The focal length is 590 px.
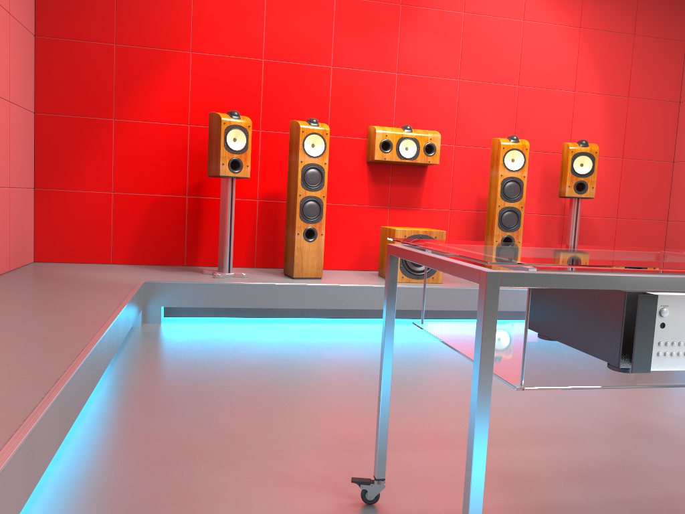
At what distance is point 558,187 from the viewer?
4841 millimetres

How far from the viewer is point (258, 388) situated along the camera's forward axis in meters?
2.41

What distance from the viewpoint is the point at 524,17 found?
4.63m

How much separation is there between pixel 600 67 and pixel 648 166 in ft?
3.07

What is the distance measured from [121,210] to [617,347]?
3696mm

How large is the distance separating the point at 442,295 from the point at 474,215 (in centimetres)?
110

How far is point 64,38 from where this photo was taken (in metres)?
3.95

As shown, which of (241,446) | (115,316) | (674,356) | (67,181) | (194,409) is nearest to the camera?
(674,356)

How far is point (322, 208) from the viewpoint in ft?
12.8

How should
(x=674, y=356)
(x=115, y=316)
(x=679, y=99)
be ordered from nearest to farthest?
1. (x=674, y=356)
2. (x=115, y=316)
3. (x=679, y=99)

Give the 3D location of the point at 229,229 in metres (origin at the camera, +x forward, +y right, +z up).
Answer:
(3.84, -0.73, 0.18)

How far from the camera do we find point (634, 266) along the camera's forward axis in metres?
1.01

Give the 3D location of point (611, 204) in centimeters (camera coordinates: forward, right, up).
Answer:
(496, 225, 44)

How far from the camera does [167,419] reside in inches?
80.0

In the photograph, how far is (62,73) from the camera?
396cm

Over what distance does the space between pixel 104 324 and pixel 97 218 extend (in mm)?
2049

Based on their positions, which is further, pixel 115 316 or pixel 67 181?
pixel 67 181

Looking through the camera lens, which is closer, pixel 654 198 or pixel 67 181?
pixel 67 181

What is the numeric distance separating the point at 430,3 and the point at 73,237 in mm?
3092

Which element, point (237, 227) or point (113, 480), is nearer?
point (113, 480)

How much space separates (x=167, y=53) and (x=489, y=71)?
2406mm

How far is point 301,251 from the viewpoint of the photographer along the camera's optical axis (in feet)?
12.7

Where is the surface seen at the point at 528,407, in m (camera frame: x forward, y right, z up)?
(2.35, 0.74, -0.60)
